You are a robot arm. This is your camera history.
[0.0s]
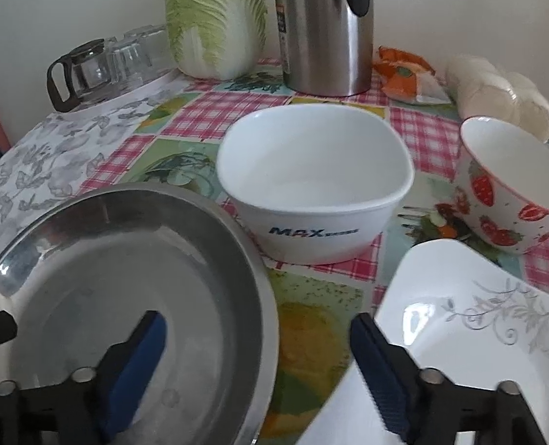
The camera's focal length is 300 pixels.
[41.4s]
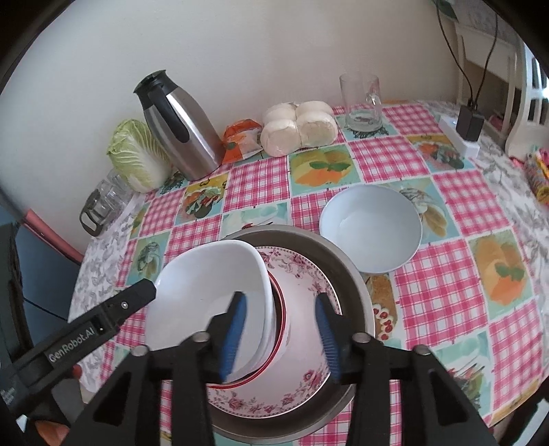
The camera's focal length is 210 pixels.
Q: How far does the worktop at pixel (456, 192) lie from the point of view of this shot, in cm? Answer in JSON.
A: {"answer_cm": 23.9}
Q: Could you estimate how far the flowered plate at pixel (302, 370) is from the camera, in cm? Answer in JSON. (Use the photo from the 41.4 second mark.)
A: {"answer_cm": 16.8}
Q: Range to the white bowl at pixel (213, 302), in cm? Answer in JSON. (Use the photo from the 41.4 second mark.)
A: {"answer_cm": 18.2}
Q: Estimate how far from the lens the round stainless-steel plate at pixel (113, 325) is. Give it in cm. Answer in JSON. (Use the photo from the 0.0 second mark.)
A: {"answer_cm": 16.2}
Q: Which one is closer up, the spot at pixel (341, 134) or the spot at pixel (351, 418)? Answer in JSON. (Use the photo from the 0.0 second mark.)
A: {"answer": "spot at pixel (351, 418)"}
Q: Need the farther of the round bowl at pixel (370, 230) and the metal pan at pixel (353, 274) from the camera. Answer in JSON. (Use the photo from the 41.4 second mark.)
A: {"answer": "round bowl"}
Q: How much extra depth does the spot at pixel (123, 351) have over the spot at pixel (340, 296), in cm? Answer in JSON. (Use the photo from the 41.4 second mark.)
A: {"answer_cm": 10.2}
